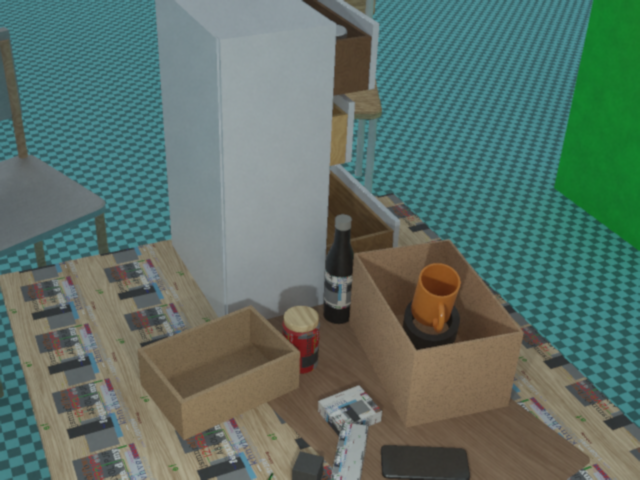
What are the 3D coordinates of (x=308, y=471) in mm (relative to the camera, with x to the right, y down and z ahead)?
(-18, 365, 1367)

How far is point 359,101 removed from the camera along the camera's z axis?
3.01 meters

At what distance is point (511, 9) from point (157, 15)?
4134 millimetres

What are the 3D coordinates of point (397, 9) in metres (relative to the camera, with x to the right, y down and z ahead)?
(0.475, -1.412, 5.311)

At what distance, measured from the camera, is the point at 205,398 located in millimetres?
1451

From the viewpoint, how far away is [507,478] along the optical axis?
142.2cm

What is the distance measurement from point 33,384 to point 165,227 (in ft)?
5.26

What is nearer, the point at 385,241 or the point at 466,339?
the point at 466,339

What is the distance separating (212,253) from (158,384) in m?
0.30

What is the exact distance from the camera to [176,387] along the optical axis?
157.1 cm

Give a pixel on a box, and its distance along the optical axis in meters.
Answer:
(349, 409), 1.506 meters

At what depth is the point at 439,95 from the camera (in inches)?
166.54

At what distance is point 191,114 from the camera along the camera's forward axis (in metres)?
1.61

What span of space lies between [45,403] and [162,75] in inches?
26.41

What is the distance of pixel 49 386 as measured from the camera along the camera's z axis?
1566mm

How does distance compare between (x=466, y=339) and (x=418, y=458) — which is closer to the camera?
(x=418, y=458)

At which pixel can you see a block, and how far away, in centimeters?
(308, 467), 137.4 centimeters

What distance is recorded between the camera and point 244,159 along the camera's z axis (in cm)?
153.1

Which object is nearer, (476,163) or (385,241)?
(385,241)
